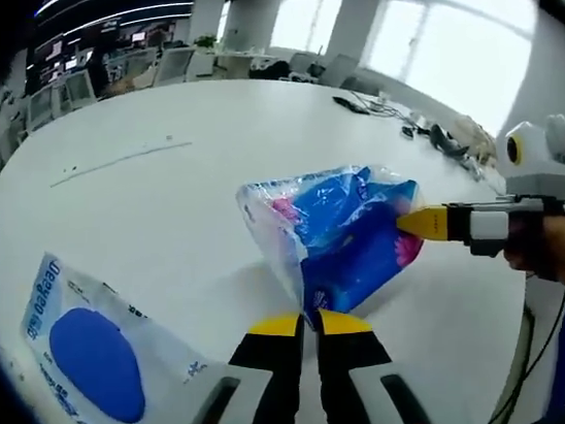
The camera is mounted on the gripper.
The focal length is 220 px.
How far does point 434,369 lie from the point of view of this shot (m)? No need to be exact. roughly 0.13 m
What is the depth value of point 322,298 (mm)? roughly 124 mm
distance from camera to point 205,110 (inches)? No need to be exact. roughly 18 in
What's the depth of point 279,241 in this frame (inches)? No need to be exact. roughly 5 in
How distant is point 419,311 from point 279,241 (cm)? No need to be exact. roughly 17 cm
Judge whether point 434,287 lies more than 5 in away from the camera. yep
